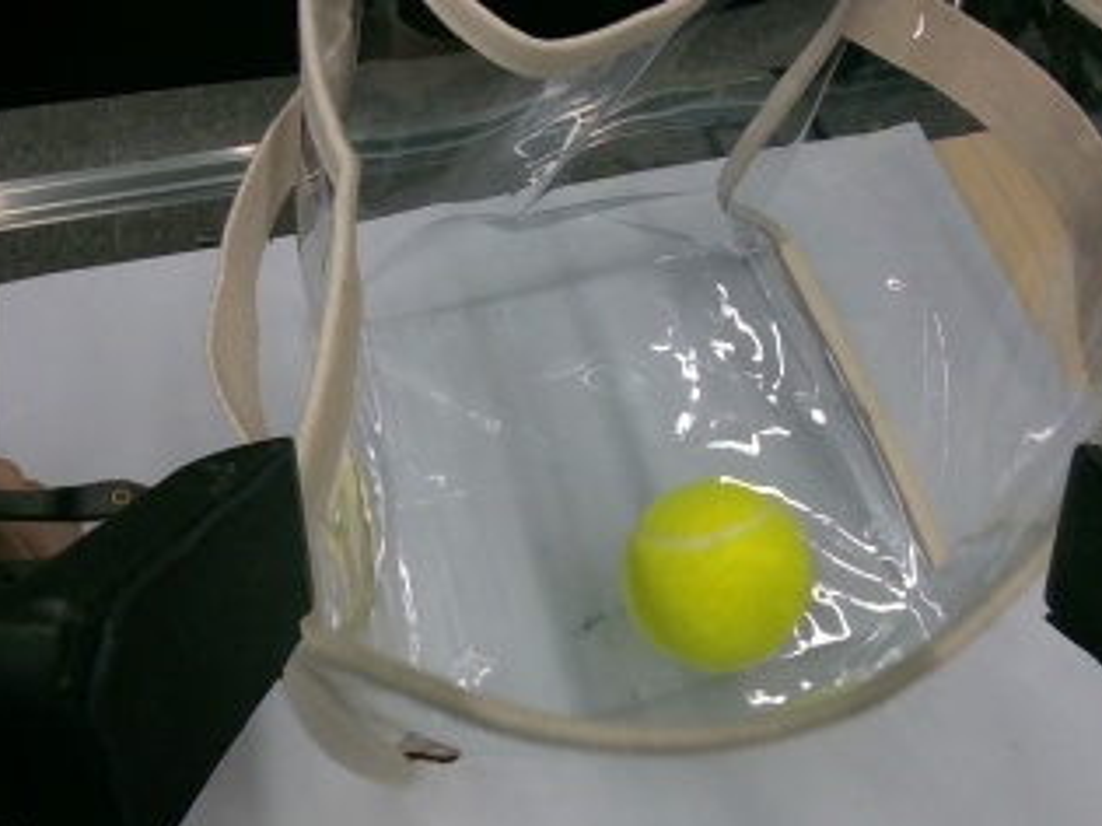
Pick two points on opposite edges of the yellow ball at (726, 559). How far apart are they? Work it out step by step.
True span: about 6.5 cm
Edges: (666, 649), (767, 498)
Span in the image = sqrt((767 - 666)^2 + (649 - 498)^2) = 182 px
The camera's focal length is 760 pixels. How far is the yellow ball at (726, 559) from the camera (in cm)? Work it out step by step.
Depth = focal length * true span / span in the image = 760 * 6.5 / 182 = 27.1 cm
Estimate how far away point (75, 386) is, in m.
0.34
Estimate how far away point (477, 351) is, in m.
0.37
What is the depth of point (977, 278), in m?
0.41
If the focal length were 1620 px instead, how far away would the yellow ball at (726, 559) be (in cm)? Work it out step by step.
Depth = focal length * true span / span in the image = 1620 * 6.5 / 182 = 57.9 cm
